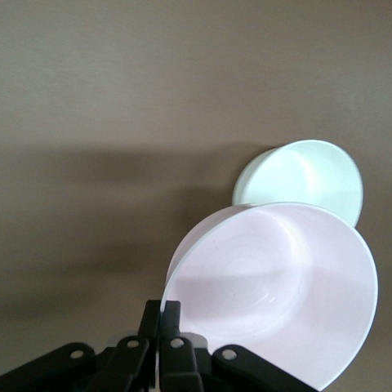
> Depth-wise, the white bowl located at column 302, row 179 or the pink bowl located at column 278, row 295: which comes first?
the pink bowl
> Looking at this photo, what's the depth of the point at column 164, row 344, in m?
0.12m
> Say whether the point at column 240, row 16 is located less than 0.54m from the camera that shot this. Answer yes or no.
yes
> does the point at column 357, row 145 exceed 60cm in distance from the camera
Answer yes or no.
no
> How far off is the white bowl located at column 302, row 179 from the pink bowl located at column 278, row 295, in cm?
14cm
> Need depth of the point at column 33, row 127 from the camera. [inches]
10in
